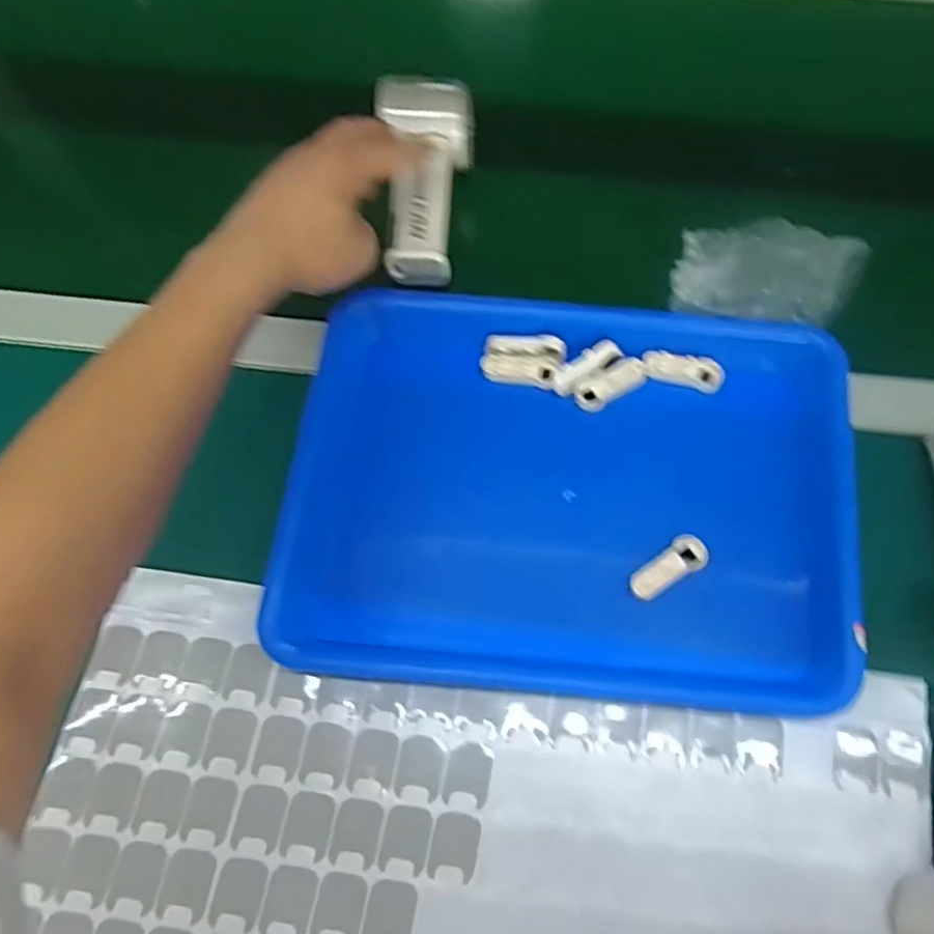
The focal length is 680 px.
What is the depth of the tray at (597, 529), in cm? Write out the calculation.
Endpoints: (280, 503), (860, 560)
Physical size ~ 36.4 cm
Apparent size = sqrt((860 - 280)**2 + (560 - 503)**2) = 583 px
Distance = focal length * physical size / apparent size = 680 * 36.4 / 583 = 42.5 cm
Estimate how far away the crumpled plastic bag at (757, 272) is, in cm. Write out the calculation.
Endpoints: (676, 259), (859, 280)
Physical size ~ 12.3 cm
Apparent size = sqrt((859 - 676)**2 + (280 - 259)**2) = 184 px
Distance = focal length * physical size / apparent size = 680 * 12.3 / 184 = 45.5 cm
